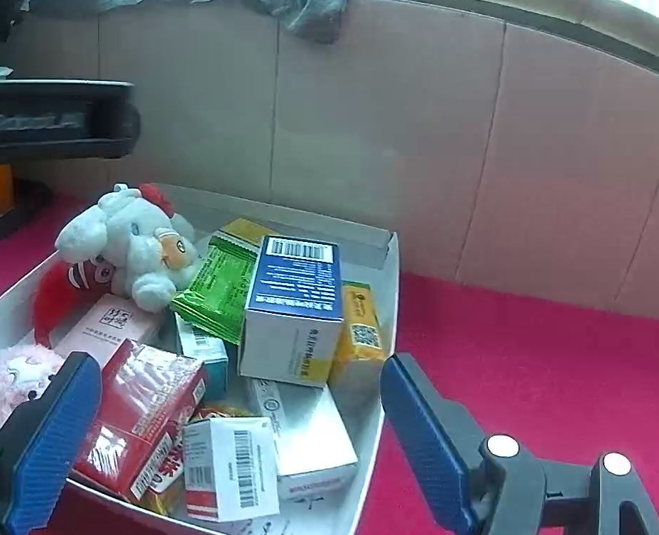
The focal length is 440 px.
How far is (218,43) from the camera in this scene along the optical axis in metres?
0.354

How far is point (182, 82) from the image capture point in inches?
14.85

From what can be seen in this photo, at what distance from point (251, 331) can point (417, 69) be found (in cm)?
26.4

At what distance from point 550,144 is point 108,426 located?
1.308 ft

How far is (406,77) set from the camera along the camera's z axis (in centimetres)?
34.9

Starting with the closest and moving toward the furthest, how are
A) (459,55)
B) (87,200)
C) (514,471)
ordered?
(514,471), (459,55), (87,200)

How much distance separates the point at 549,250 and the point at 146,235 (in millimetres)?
368

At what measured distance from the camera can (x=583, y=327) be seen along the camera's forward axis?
38.6 cm

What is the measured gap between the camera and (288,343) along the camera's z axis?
0.225 metres

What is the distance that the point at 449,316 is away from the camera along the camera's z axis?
37.8 cm

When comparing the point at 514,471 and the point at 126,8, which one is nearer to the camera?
the point at 514,471

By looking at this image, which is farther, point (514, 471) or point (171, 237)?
point (171, 237)

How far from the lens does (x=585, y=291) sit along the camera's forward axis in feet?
1.359

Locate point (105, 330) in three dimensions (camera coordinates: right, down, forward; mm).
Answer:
(-138, 41, 247)

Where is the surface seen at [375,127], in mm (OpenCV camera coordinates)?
(44, -123, 375)

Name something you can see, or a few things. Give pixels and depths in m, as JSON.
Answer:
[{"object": "blue-and-white carton", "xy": [292, 320], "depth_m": 0.217}, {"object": "white plush toy", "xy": [126, 249], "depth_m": 0.268}, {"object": "green snack packet", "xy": [221, 288], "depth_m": 0.277}, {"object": "red cigarette pack", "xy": [140, 416], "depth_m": 0.183}]

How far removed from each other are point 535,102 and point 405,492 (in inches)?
12.71

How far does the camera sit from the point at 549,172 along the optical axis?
0.367 metres
